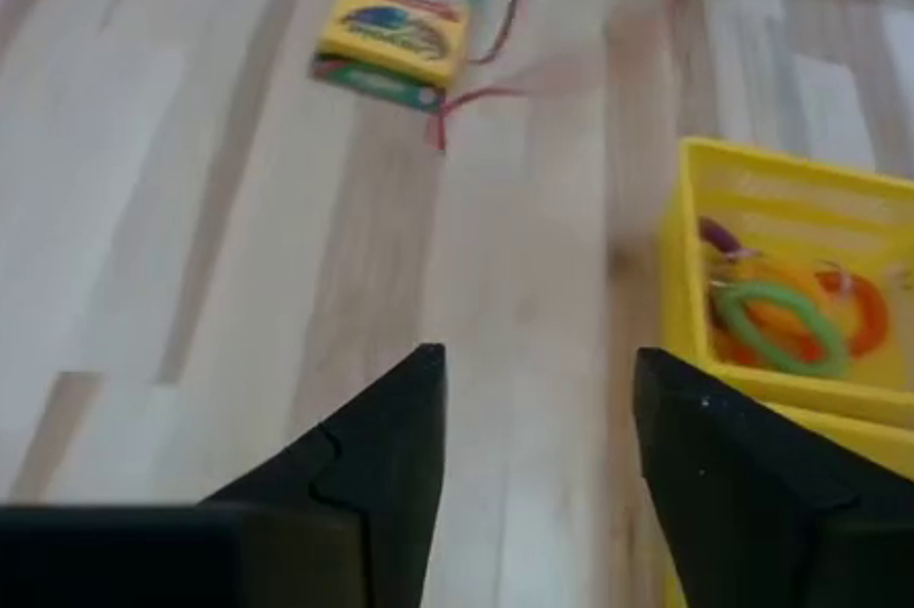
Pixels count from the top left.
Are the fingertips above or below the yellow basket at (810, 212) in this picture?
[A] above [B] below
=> B
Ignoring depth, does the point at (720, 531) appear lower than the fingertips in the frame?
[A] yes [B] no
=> A
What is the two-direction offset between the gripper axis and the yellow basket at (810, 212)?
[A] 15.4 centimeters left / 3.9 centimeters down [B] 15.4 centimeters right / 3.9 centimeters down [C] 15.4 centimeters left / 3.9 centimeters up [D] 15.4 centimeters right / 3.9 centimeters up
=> B
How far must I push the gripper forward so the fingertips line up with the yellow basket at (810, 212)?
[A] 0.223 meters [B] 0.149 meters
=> A
